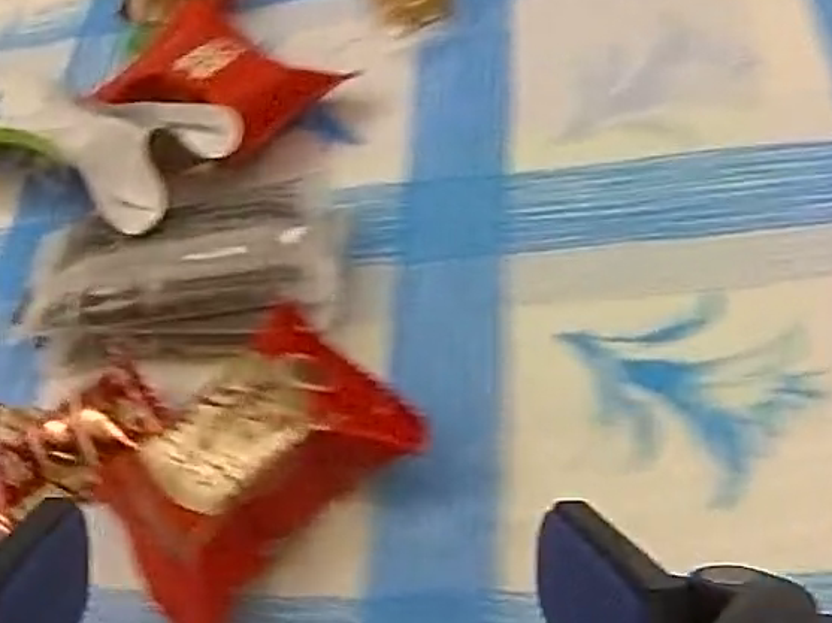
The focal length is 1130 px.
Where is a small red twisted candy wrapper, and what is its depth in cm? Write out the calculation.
Location: (293, 425)
Endpoints: (140, 570), (353, 363)
Apparent size = sqrt((353 - 140)^2 + (570 - 363)^2) = 297 px
Real size: about 6.3 cm
Depth = focal length * real size / apparent size = 1130 * 6.3 / 297 = 24.0 cm
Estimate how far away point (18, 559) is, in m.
0.108
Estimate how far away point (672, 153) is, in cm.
26.9
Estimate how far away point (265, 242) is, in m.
0.264
